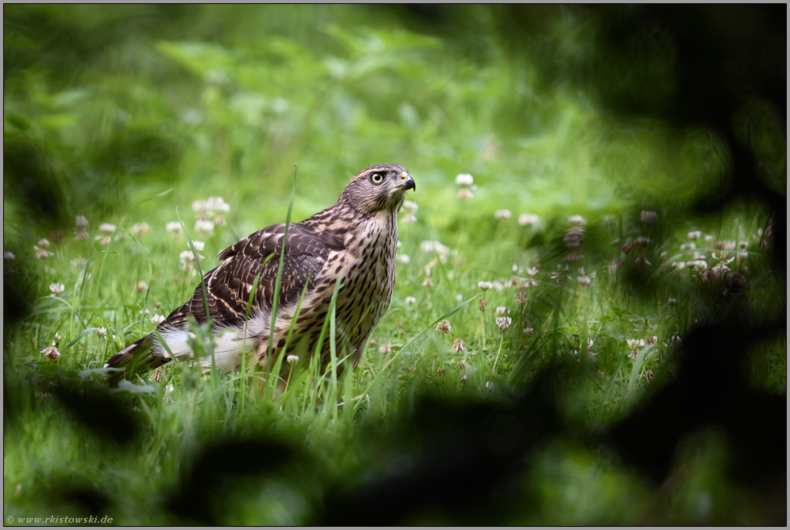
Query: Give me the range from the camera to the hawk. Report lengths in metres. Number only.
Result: 1.413
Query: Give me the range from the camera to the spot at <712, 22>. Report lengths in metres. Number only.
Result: 0.790
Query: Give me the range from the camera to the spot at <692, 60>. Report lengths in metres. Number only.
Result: 0.791
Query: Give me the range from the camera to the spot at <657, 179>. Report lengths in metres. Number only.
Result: 0.817
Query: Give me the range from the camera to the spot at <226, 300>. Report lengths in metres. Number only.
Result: 1.505
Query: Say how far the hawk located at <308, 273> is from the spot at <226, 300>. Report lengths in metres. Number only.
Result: 0.162
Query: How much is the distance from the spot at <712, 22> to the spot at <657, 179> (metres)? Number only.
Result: 0.126
